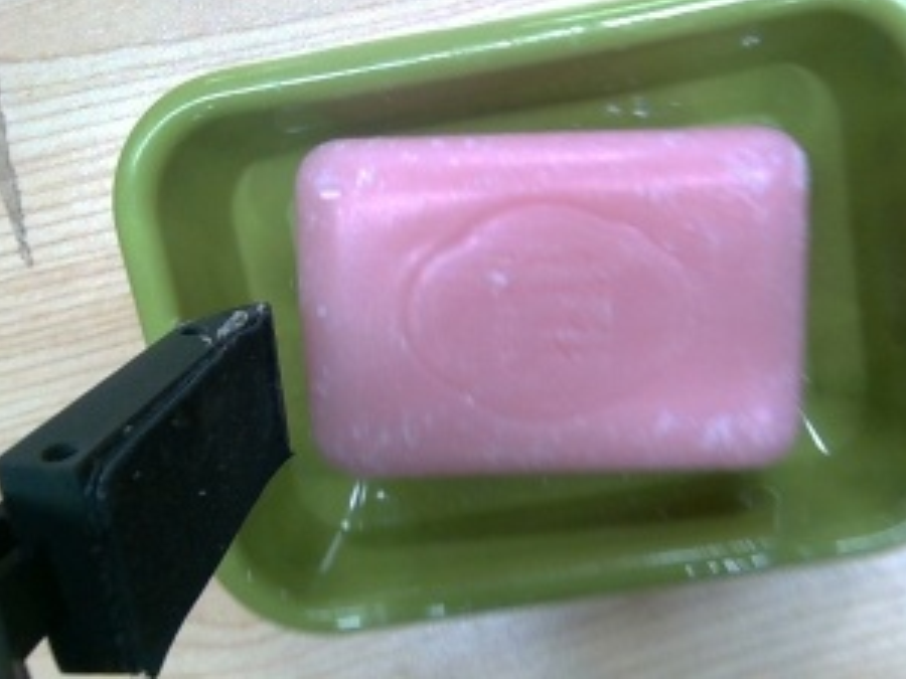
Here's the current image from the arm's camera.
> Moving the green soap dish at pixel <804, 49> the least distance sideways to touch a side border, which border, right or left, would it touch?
Right
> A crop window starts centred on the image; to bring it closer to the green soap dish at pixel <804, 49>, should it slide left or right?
Right
